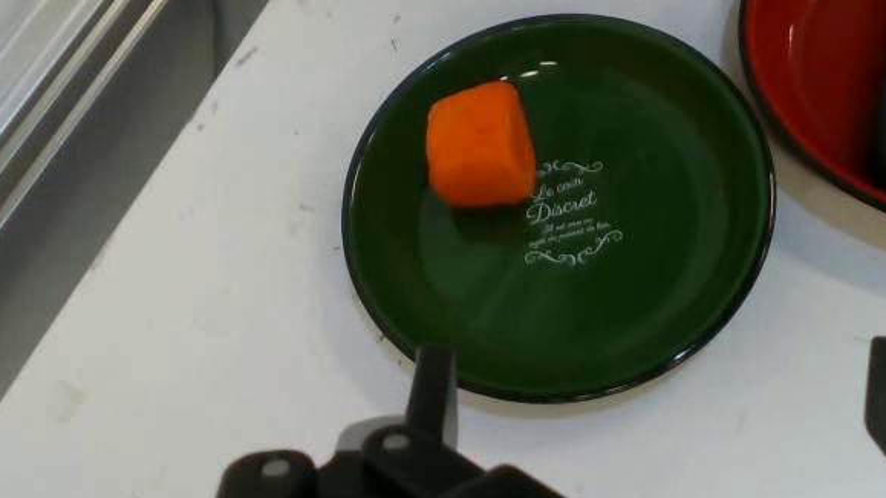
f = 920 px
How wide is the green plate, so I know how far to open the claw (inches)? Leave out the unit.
8.8

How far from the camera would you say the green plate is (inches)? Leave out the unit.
19.0

